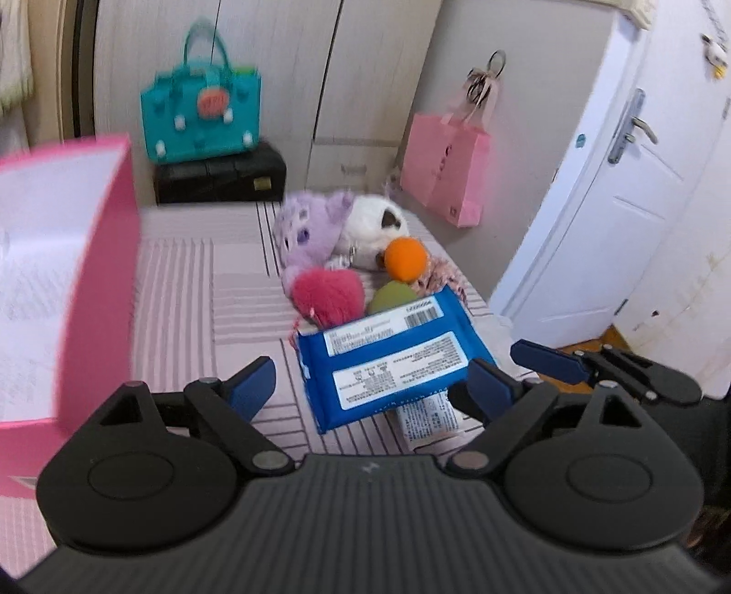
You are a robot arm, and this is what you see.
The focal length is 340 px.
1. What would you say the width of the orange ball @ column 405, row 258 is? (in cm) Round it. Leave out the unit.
4
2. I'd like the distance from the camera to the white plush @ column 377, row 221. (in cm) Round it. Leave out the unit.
32
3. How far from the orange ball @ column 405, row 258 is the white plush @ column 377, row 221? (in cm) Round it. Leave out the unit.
5
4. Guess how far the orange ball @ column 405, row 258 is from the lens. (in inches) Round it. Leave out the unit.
12
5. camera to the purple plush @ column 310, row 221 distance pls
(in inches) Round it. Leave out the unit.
12
